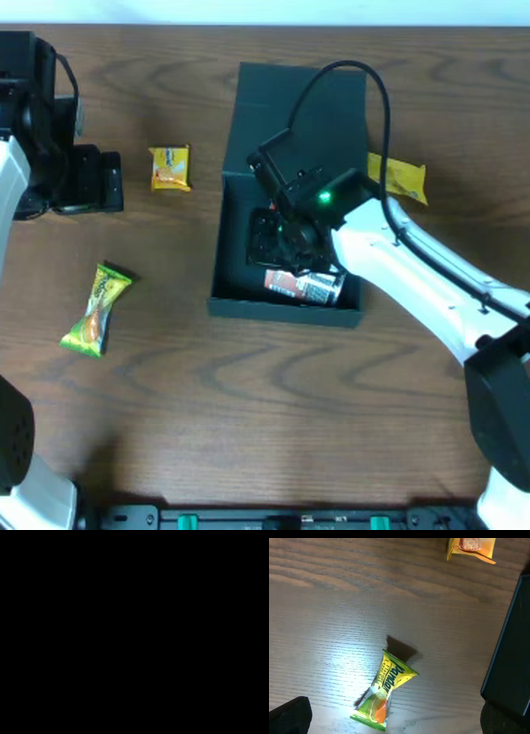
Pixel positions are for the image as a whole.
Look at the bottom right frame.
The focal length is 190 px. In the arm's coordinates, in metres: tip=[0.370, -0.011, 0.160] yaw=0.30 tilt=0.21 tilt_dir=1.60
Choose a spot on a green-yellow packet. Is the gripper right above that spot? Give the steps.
Green-yellow packet: at (385, 690)
Where the gripper would land: (387, 635)
Offset right in the image ≈ -0.003 m
Offset up in the image ≈ -0.068 m
Image right, in the arm's axes = (cos(yaw), sin(yaw)) = (cos(0.30), sin(0.30)) = (0.955, 0.296)
Image up, in the arm's axes = (-sin(yaw), cos(yaw)) = (-0.296, 0.955)
Move = offset right · image right + offset up · image up = -0.003 · (0.955, 0.296) + (-0.068) · (-0.296, 0.955) = (0.017, -0.066) m
Goal = tip + move = (0.370, -0.011) + (0.017, -0.066) = (0.387, -0.077) m
Distance to move = √(0.017² + (-0.066)²) = 0.068 m
Lined up (within 0.02 m)? 0.068 ≥ 0.02, so no
